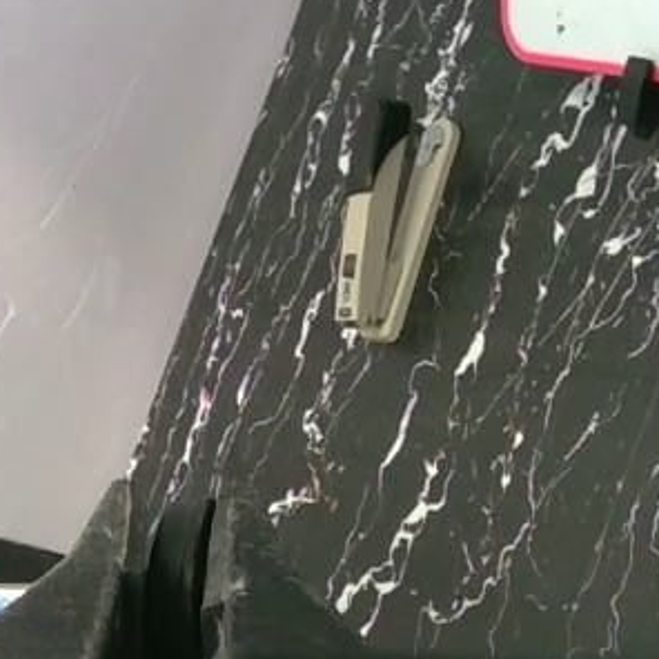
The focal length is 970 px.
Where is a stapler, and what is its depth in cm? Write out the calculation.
Position in the image: (404, 156)
Edges: (351, 328), (413, 119)
Size in the image = √((413 - 351)² + (328 - 119)²) = 218 px
Actual size ≈ 14.1 cm
Depth = focal length · actual size / size in the image = 970 · 14.1 / 218 = 62.7 cm
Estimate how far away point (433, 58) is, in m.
0.677
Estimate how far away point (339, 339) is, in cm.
66.5
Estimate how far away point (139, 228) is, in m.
0.889
